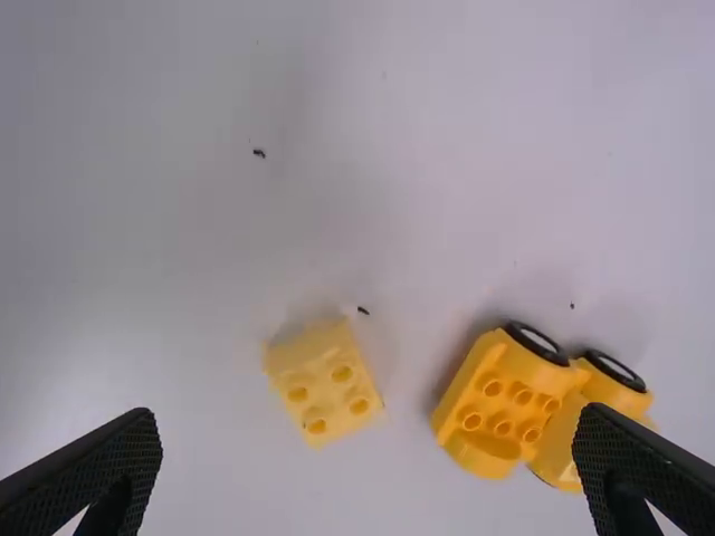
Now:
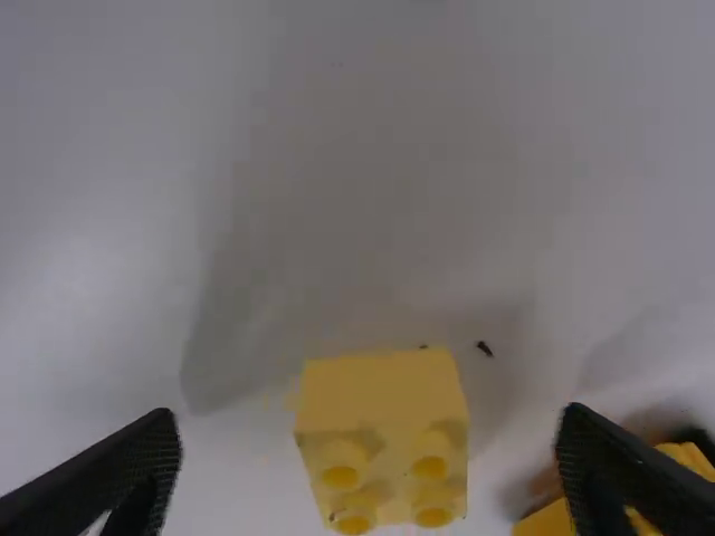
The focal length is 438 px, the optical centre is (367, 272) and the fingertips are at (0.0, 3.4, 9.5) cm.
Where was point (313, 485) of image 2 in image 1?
[286, 403]
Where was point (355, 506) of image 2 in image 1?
[314, 412]
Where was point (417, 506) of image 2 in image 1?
[347, 402]
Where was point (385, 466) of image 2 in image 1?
[321, 381]
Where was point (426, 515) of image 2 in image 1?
[355, 406]
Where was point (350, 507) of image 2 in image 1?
[311, 414]
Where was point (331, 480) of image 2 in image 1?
[295, 398]
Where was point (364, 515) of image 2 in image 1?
[321, 417]
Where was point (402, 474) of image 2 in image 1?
[331, 383]
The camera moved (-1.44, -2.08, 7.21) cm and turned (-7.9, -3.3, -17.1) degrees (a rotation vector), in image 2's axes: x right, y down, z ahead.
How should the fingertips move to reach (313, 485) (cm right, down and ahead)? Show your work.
In image 1: (286, 403)
Lens distortion: small
With the camera's turn undone = (286, 403) rotated by (7.9, 3.3, 17.1) degrees = (289, 315)
Disparity in y = 315 - 485 = -170 px
Pixels from centre = 315 - 272 = 43 px
Depth = (focal length * move down - pixels from centre * move ahead) / disparity = (438 * (-2.08) - 43 * 7.21) / (-170) = (-911.04 - 310.03) / (-170) = -1221.07 / (-170) = 7.2 cm
Right of the camera = (x - centre x) * depth / focal length = (313 - 367) * 7.2 / 438 = -0.9 cm
Down from the camera = (y - centre y) * depth / focal length = (485 - 272) * 7.2 / 438 = 3.5 cm
From the fingertips = (right, down, depth) - fingertips = (-0.9, 3.5, 7.2) - (0.0, 3.4, 9.5) = (-0.9, 0.1, -2.3) cm
Is that point where the fingertips would close? yes
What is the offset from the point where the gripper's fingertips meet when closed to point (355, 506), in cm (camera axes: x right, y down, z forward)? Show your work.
In image 1: (314, 412)
Lens distortion: small
With the camera's turn undone = (314, 412) rotated by (7.9, 3.3, 17.1) degrees = (312, 331)
Disparity in y = 331 - 506 = -175 px
Pixels from centre = 331 - 272 = 59 px
Depth = (focal length * move down - pixels from centre * move ahead) / disparity = (438 * (-2.08) - 59 * 7.21) / (-175) = (-911.04 - 425.39) / (-175) = -1336.43 / (-175) = 7.6 cm
Right of the camera = (x - centre x) * depth / focal length = (355 - 367) * 7.6 / 438 = -0.2 cm
Down from the camera = (y - centre y) * depth / focal length = (506 - 272) * 7.6 / 438 = 4.1 cm
From the fingertips = (right, down, depth) - fingertips = (-0.2, 4.1, 7.6) - (0.0, 3.4, 9.5) = (-0.2, 0.7, -1.9) cm
Is that point where the fingertips would close? yes
